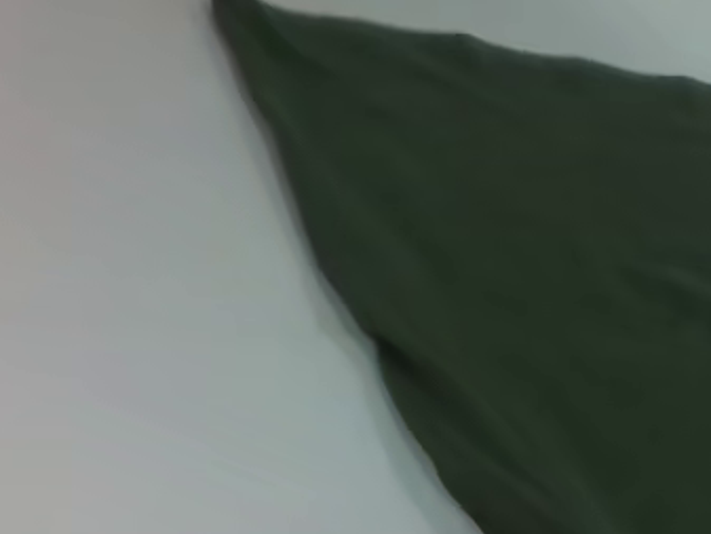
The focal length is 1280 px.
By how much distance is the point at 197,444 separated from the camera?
33.6 cm

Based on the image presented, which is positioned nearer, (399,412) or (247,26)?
(399,412)

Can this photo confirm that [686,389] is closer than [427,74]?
Yes

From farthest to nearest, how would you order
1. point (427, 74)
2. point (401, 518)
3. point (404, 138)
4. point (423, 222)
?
point (427, 74) > point (404, 138) > point (423, 222) > point (401, 518)

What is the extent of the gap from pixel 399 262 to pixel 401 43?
0.718 ft

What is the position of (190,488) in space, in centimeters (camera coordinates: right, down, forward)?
(-4.1, 5.5, 32.1)

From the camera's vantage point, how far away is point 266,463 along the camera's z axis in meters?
0.336

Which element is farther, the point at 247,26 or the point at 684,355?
the point at 247,26

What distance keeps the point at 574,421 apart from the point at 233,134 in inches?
7.47

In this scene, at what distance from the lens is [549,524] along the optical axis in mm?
332

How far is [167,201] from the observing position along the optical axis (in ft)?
1.456

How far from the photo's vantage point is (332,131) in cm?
52.8

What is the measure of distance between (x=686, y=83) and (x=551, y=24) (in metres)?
0.086

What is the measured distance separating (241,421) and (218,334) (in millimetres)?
41

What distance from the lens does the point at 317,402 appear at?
366mm

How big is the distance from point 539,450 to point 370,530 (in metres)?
0.069

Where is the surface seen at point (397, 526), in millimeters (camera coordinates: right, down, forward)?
(11, 67, 327)

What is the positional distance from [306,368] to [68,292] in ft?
0.237

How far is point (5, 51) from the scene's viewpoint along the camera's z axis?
0.512 m

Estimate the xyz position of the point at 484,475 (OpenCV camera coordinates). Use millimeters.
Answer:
(35, 57, 347)

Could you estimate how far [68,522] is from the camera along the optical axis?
0.986ft

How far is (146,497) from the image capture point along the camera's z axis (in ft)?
1.031

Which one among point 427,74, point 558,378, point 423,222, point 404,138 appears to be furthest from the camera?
point 427,74
